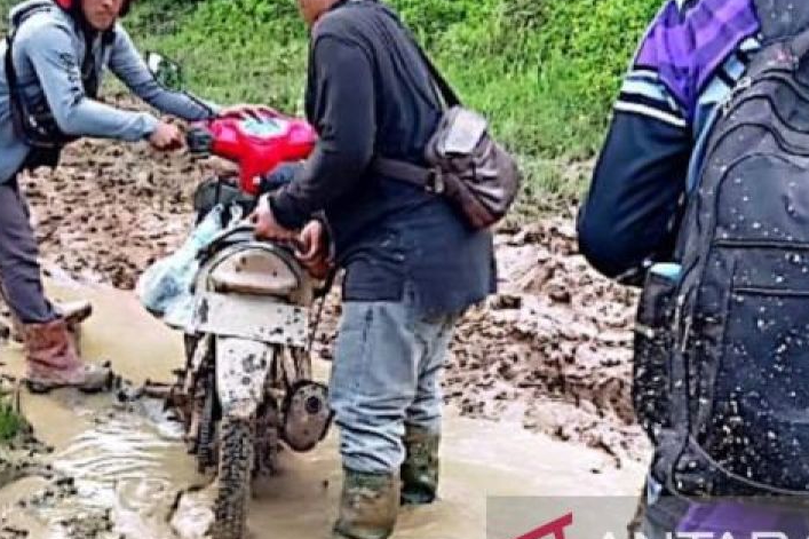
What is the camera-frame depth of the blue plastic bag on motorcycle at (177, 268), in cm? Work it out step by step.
Opposite edges: (216, 206), (169, 326)
Real span across the line of sight ≈ 40.8 cm
Span in pixels = √((216 - 169)² + (326 - 206)²) = 129 px
Focal length ≈ 1550 px
Distance from the camera = focal length · real span / span in pixels = 1550 · 40.8 / 129 = 490.2 cm
